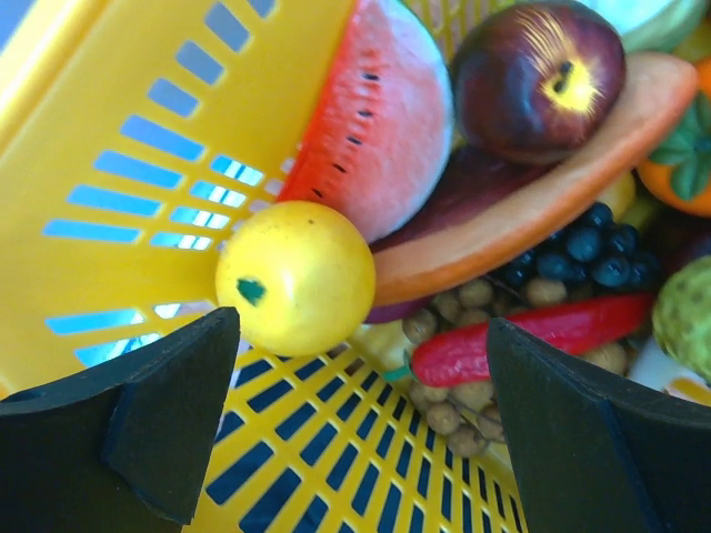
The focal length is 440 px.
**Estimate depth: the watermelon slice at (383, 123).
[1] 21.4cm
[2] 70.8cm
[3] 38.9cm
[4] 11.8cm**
1

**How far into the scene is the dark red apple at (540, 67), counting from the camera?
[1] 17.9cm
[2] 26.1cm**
1

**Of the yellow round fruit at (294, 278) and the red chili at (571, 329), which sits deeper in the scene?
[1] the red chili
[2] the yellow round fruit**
1

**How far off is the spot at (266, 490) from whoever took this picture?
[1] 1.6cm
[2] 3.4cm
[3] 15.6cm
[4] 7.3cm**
3

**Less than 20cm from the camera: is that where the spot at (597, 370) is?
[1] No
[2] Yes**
2

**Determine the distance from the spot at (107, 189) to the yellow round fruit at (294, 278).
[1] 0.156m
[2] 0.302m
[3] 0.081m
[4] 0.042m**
3

